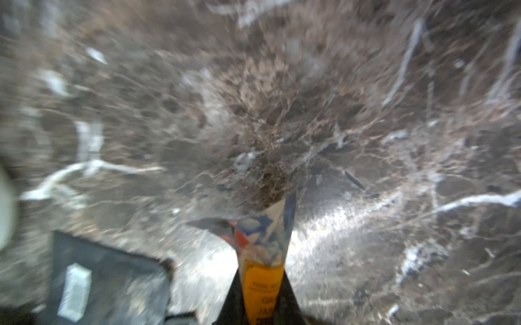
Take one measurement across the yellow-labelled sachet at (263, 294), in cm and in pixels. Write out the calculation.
Actual size ~ 1.2 cm
Edge pixels: (243, 291), (277, 296)
Size in pixels = sqrt((277 - 243)**2 + (296 - 291)**2) = 34 px
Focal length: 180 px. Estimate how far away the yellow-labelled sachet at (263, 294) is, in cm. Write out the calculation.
Depth = focal length * actual size / size in pixels = 180 * 1.2 / 34 = 6.4 cm
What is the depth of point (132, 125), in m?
0.11
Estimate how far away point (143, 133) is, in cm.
11.3
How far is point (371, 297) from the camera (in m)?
0.13
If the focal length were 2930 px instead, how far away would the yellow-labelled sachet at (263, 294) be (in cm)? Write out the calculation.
Depth = focal length * actual size / size in pixels = 2930 * 1.2 / 34 = 103.4 cm
